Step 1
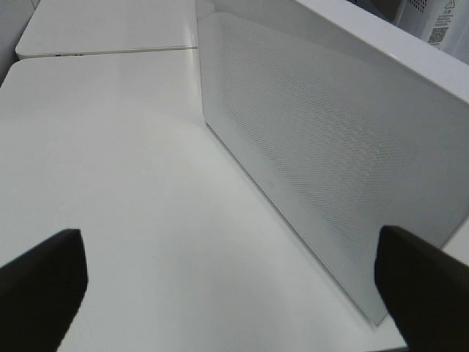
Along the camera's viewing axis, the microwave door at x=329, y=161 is 28.7 cm out.
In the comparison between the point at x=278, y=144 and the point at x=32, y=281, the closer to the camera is the point at x=32, y=281.
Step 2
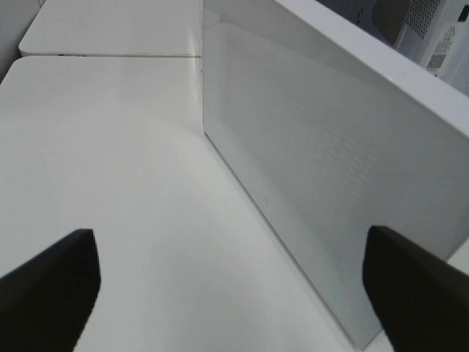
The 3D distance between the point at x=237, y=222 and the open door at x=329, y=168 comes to 17.7 cm.
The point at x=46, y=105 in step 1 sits 56.5 cm from the camera.
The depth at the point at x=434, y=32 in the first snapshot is 44.9 cm.
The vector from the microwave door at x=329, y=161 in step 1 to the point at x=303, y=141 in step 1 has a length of 3.4 cm.
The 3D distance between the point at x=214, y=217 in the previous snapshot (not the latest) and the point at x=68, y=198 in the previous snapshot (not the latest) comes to 17.9 cm.
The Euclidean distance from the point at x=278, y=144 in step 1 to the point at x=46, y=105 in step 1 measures 40.0 cm.
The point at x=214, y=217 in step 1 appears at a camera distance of 42.0 cm.
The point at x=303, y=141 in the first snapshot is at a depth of 31.2 cm.
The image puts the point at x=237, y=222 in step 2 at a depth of 43.1 cm.
